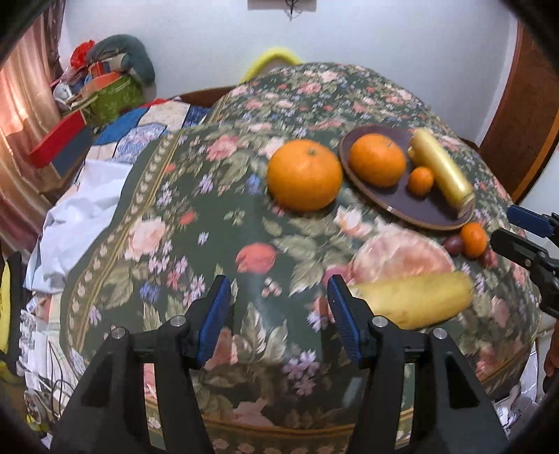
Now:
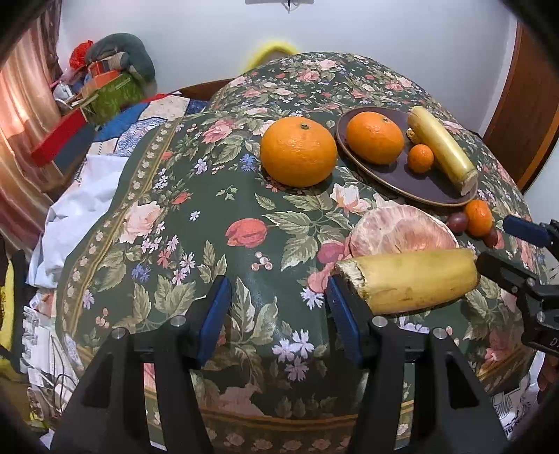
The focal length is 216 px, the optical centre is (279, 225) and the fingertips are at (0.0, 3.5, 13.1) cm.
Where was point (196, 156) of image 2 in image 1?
[201, 173]
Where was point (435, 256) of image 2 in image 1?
[430, 281]
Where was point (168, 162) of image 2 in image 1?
[171, 177]
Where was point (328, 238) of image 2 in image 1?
[333, 262]
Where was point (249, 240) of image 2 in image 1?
[259, 266]
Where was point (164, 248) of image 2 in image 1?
[173, 269]
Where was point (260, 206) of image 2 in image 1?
[267, 231]
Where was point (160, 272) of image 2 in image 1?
[170, 293]
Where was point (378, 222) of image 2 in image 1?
[380, 249]
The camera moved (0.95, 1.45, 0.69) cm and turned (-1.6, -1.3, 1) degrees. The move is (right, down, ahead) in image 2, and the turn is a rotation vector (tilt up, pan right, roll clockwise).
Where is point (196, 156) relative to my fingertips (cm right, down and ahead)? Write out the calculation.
Match in image 1: (201, 173)
Lens distortion: too large to triangulate
Depth ≈ 23.1 cm
Right of the camera ≈ -9.8 cm
Down from the camera ≈ -8.1 cm
From the fingertips = (right, down, depth) - fingertips = (-9.8, -8.1, 23.1) - (0.0, 3.5, 13.1) = (-9.8, -11.6, 10.0) cm
Between the fingers? no
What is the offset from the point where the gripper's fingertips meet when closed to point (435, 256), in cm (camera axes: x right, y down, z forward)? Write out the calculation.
Match in image 1: (430, 281)
Lens distortion: too large to triangulate
Depth ≈ 10.5 cm
Right of the camera ≈ 9.4 cm
Down from the camera ≈ 1.9 cm
From the fingertips = (right, down, depth) - fingertips = (9.4, 1.9, 10.5) - (0.0, 3.5, 13.1) = (9.4, -1.6, -2.6) cm
Between the fingers? no
